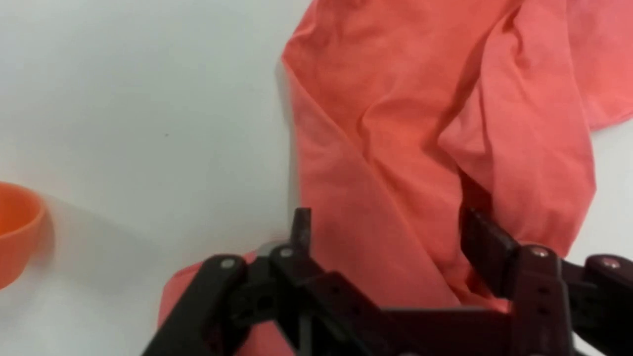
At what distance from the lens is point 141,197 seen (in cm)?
20.8

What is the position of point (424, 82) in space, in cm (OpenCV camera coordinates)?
(5.3, -4.9, 18.2)

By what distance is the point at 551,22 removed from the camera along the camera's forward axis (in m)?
0.16

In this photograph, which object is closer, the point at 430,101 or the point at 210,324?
the point at 210,324

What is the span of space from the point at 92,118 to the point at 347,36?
0.15 meters

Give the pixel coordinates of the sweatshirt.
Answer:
(396,123)

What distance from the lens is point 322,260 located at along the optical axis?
176 millimetres

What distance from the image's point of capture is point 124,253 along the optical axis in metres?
0.21

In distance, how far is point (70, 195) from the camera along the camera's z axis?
209mm

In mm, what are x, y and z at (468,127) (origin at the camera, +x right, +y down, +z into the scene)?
(67, -23, 162)

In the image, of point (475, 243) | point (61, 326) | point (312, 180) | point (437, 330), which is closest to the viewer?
point (437, 330)

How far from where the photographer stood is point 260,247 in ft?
0.69

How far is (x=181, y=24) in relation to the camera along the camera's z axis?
0.19m

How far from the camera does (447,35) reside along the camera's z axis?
18.2 cm

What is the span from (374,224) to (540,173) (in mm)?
72

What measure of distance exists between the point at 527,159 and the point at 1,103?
10.64 inches

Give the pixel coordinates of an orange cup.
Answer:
(17, 232)

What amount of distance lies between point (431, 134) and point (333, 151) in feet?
0.17

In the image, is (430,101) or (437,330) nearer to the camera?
(437,330)
